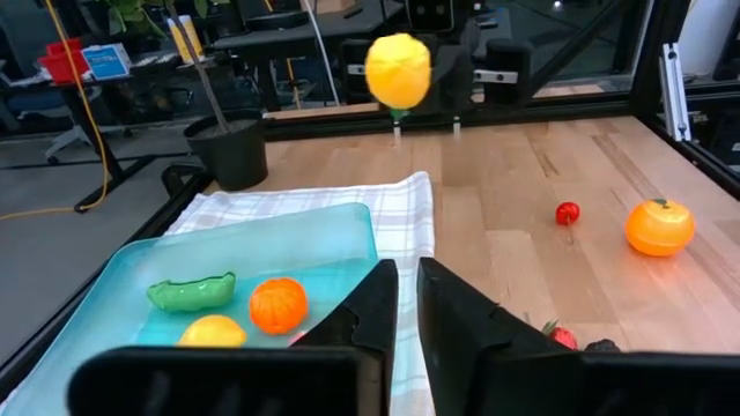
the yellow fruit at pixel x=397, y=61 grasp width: 1.8 inches
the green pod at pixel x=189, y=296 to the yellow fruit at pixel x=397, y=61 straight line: 11.4 inches
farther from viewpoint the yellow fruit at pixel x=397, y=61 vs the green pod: The green pod
